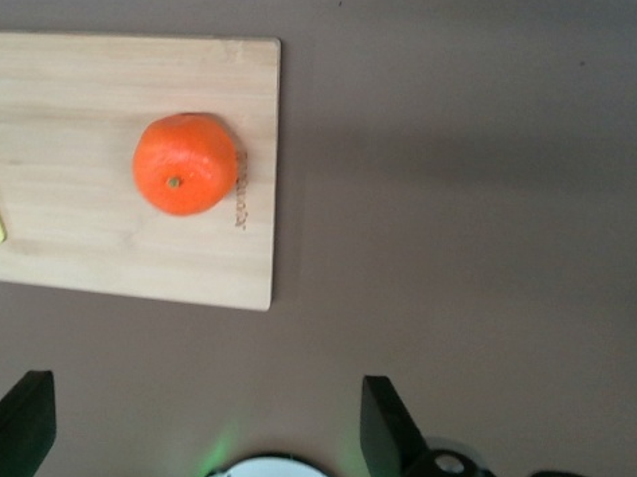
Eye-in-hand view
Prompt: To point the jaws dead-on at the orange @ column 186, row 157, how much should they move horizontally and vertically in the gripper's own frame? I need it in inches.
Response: left 1.1 in and up 3.1 in

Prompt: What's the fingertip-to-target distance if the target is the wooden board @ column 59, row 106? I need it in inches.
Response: 12.4 in

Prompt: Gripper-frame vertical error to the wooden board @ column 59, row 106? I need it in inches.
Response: up 4.7 in

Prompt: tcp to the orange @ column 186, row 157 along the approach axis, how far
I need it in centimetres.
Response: 19.8 cm

